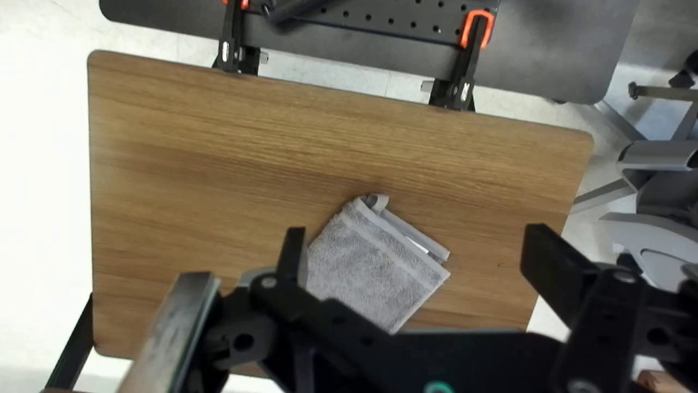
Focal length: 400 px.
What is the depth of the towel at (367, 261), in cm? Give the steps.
Actual size: about 17.5 cm
Edges: (326, 224), (418, 308)
Size in pixels = sqrt((418 - 326)^2 + (308 - 224)^2) = 125 px
Depth = focal length * actual size / size in pixels = 400 * 17.5 / 125 = 56.0 cm
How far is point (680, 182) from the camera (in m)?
0.696
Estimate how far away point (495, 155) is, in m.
0.508
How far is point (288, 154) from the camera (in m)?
0.511
